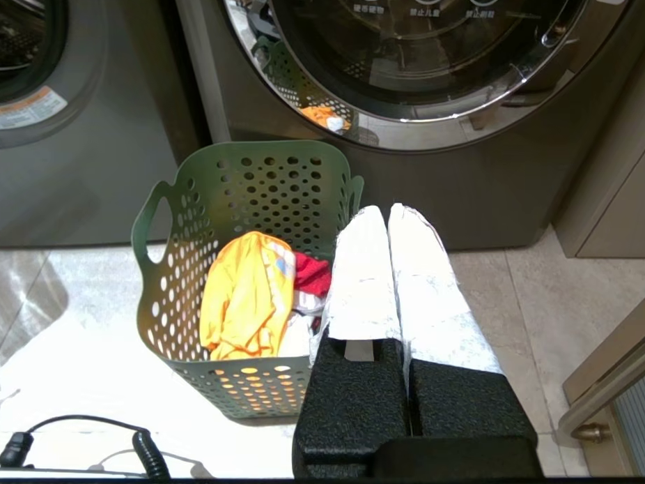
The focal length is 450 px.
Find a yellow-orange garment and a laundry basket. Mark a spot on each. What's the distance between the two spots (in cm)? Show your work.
Yellow-orange garment: pixel (246, 298), depth ≈ 72.5 cm
Laundry basket: pixel (278, 188), depth ≈ 78.3 cm
Difference across the image ≈ 18.6 cm
Depth difference = 78.3 − 72.5 = 5.8 cm
Straight-line distance = √(difference across the image² + depth difference²) = √(18.6² + 5.8²) = 19.5 cm
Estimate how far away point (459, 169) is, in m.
0.76
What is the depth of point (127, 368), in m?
0.78
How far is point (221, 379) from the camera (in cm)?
53.2
